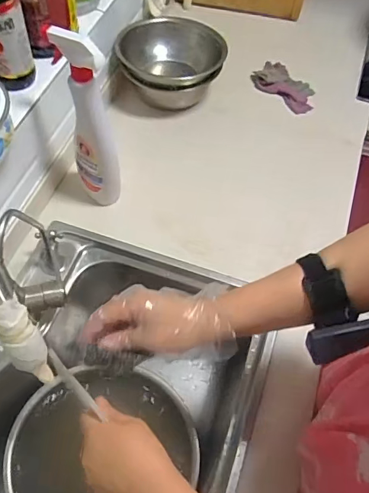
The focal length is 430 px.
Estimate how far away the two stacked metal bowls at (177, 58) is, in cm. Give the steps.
Opposite edges: (113, 50), (228, 50)
True size: about 24.9 cm
Size in the image = 228 - 113 = 115 px
Depth = focal length * true size / size in the image = 430 * 24.9 / 115 = 93.1 cm
